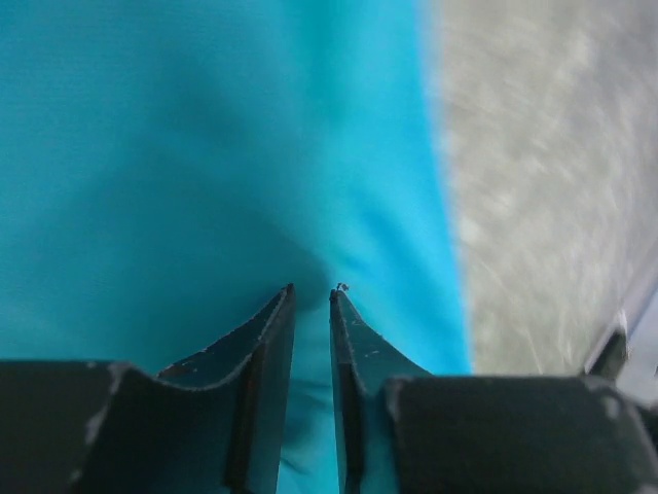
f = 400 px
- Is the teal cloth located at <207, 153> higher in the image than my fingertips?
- Yes.
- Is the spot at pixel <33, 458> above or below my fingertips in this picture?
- Below.
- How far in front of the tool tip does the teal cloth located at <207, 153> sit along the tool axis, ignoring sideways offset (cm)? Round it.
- 3 cm.
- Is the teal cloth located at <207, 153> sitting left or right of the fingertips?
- Left.
